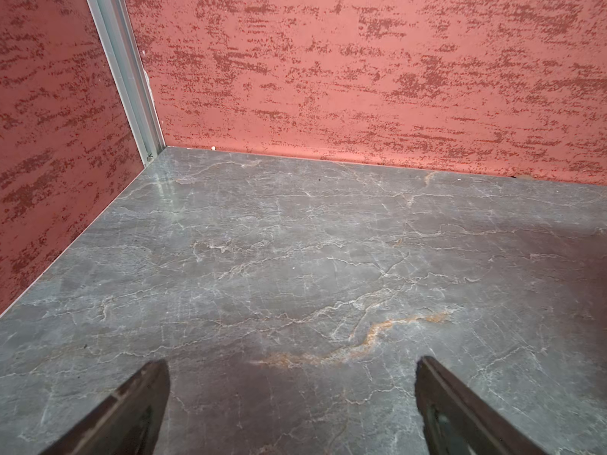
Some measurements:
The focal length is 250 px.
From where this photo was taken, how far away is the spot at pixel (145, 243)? Approximately 27.1 cm.
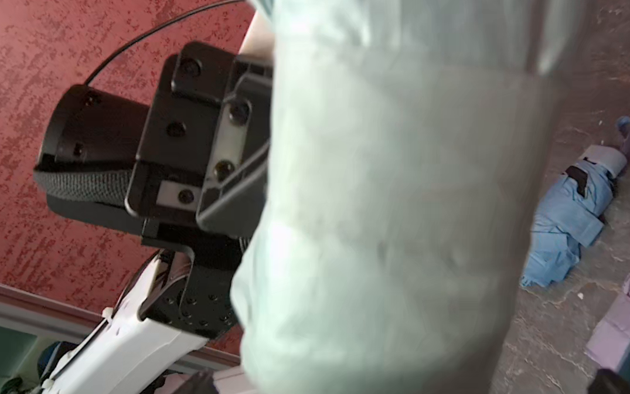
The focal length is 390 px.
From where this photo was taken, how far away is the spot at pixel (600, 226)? Approximately 38.1 cm.
